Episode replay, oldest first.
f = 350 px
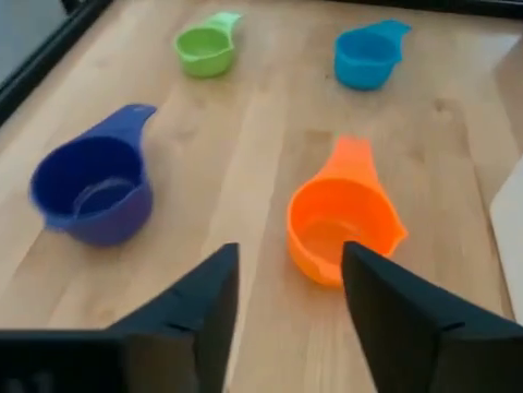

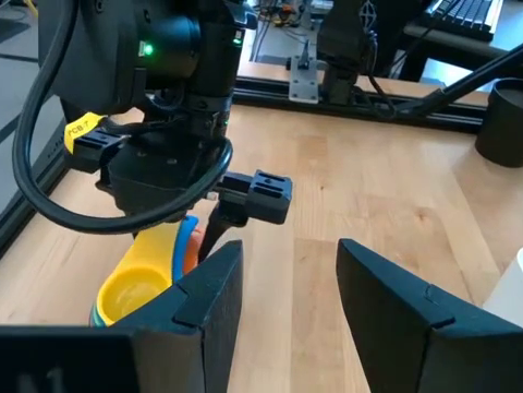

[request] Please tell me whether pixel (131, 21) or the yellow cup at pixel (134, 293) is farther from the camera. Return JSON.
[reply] {"answer": "yellow cup at pixel (134, 293)"}
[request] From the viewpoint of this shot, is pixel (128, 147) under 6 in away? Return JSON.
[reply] {"answer": false}
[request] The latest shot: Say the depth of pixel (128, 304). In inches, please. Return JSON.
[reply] {"answer_in": 10.9}
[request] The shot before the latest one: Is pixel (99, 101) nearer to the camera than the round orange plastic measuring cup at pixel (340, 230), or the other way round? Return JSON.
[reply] {"answer": "round orange plastic measuring cup at pixel (340, 230)"}
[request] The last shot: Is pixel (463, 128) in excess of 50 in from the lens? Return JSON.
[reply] {"answer": false}
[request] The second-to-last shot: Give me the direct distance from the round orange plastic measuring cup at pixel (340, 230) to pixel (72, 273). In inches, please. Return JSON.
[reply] {"answer_in": 8.6}
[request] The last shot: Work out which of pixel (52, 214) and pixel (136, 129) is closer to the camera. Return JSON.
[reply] {"answer": "pixel (52, 214)"}
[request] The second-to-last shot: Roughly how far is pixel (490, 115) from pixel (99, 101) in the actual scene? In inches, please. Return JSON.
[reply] {"answer_in": 17.1}
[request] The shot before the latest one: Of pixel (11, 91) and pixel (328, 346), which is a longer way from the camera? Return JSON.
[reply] {"answer": "pixel (11, 91)"}
